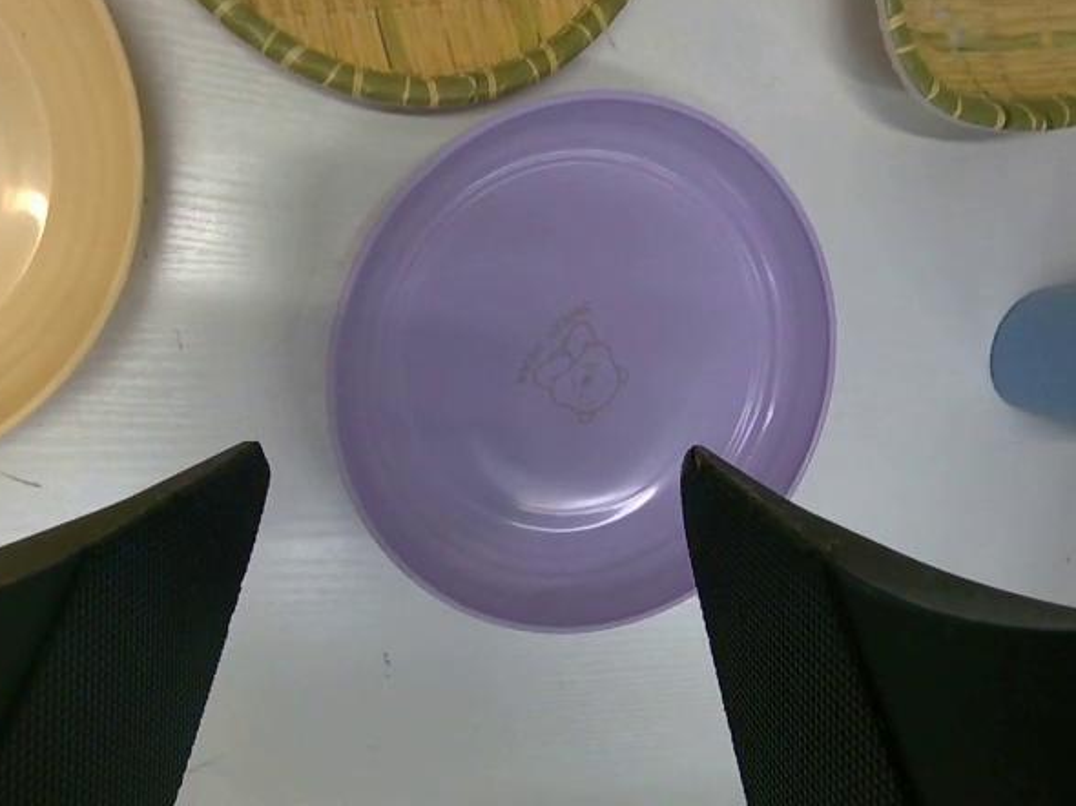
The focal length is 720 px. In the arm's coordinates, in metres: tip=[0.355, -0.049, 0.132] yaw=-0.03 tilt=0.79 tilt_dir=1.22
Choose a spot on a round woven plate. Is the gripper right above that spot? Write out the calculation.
Round woven plate: at (391, 17)
Where the gripper would land: (385, 377)
Gap right in the picture ≈ 0.001 m
Gap up in the picture ≈ 0.118 m
Picture right, in the arm's axes = (cos(yaw), sin(yaw)) = (cos(-0.03), sin(-0.03)) = (1.000, -0.030)
Picture up, in the arm's axes = (-sin(yaw), cos(yaw)) = (0.030, 1.000)
Move = gap right · picture right + gap up · picture up = 0.001 · (1.000, -0.030) + 0.118 · (0.030, 1.000) = (0.005, 0.118) m
New position = tip + move = (0.355, -0.049) + (0.005, 0.118) = (0.360, 0.069) m
Length of the move = √(0.005² + 0.118²) = 0.118 m
Lined up (within 0.02 m)? 0.118 ≥ 0.02, so no
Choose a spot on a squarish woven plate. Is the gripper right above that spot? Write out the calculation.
Squarish woven plate: at (978, 4)
Where the gripper would land: (385, 377)
Gap right in the picture ≈ 0.248 m
Gap up in the picture ≈ 0.149 m
Picture right, in the arm's axes = (cos(yaw), sin(yaw)) = (cos(-0.03), sin(-0.03)) = (1.000, -0.030)
Picture up, in the arm's axes = (-sin(yaw), cos(yaw)) = (0.030, 1.000)
Move = gap right · picture right + gap up · picture up = 0.248 · (1.000, -0.030) + 0.149 · (0.030, 1.000) = (0.252, 0.142) m
New position = tip + move = (0.355, -0.049) + (0.252, 0.142) = (0.607, 0.093) m
Length of the move = √(0.252² + 0.142²) = 0.289 m
Lined up (within 0.02 m)? 0.289 ≥ 0.02, so no
